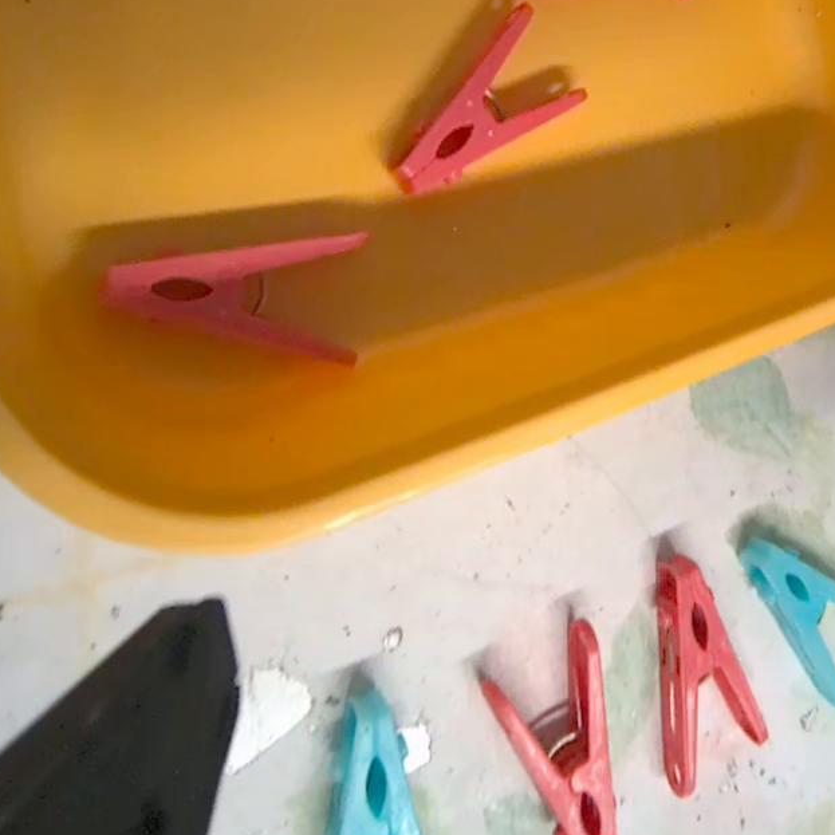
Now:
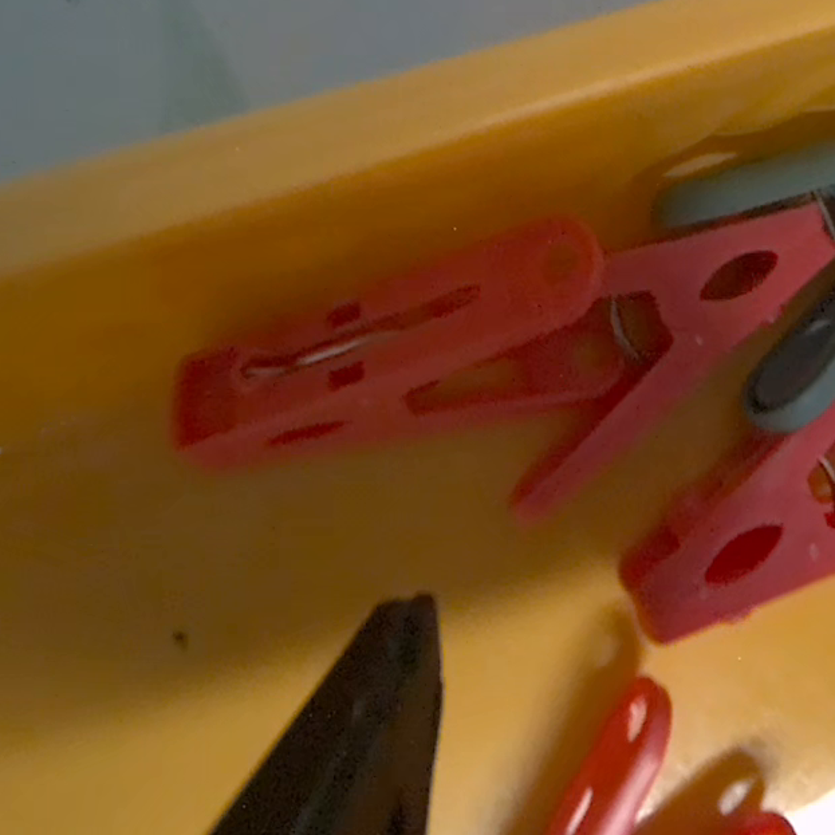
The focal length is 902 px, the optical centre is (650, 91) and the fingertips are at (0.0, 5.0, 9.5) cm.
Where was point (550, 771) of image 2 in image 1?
[461, 49]
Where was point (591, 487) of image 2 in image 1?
out of view
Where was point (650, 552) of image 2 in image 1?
out of view
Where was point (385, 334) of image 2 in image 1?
out of view
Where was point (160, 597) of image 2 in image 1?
out of view
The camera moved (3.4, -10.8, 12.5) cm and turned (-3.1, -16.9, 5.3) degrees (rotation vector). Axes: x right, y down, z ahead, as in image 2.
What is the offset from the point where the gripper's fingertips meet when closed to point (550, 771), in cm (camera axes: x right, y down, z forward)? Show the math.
In image 1: (461, 49)
Lens distortion: small
With the camera's turn undone = (461, 49) rotated by (3.1, 16.9, -5.3) degrees = (724, 6)
Shift in y = 6 - 771 = -765 px
Pixels from centre = 6 - 91 = -85 px
Depth = (focal length * move down - pixels from centre * move ahead) / shift = (902 * (-10.8) - (-85) * 12.5) / (-765) = (-9741.6 - (-1062.5)) / (-765) = -8679.1 / (-765) = 11.3 cm
Right of the camera ≈ -1.2 cm
Down from the camera ≈ 7.9 cm
From the fingertips = (right, down, depth) - fingertips = (-1.2, 7.9, 11.3) - (0.0, 5.0, 9.5) = (-1.2, 2.9, 1.8) cm
Would closing now pinch that exact spot? no
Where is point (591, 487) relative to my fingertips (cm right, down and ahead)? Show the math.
In image 1: out of view, so can't triangulate
Depth by eye ≈ 12.6 cm
Right of the camera ≈ -0.8 cm
Down from the camera ≈ 5.1 cm
From the fingertips = (right, down, depth) - fingertips = (-0.8, 5.1, 12.6) - (0.0, 5.0, 9.5) = (-0.8, 0.1, 3.1) cm
Would closing now pinch that exact spot? no
